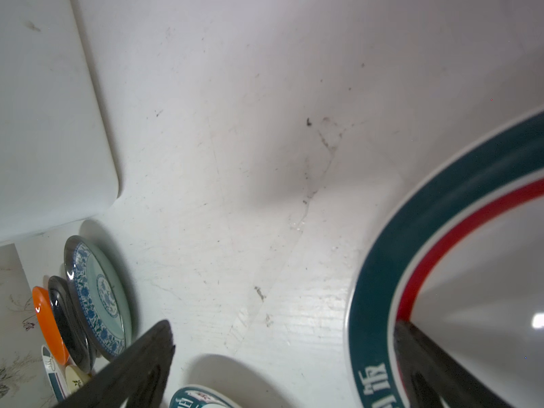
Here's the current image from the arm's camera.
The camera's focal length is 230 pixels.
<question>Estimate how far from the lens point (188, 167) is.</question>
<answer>I'd estimate 16.4 cm.</answer>
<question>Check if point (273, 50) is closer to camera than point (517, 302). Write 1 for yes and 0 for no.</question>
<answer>0</answer>
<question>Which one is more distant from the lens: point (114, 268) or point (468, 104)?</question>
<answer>The more distant is point (114, 268).</answer>
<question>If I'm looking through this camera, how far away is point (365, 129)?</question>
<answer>Roughly 9.7 cm.</answer>
